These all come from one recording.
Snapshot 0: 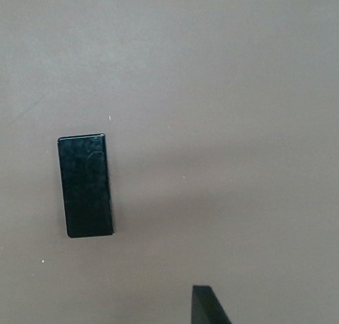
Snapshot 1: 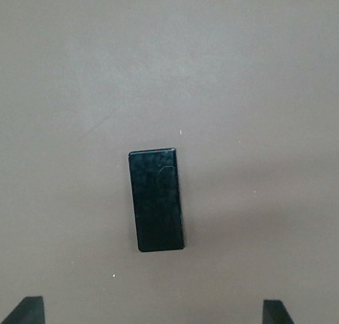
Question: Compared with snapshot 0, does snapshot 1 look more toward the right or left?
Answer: left

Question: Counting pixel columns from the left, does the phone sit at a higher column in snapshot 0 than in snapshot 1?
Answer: no

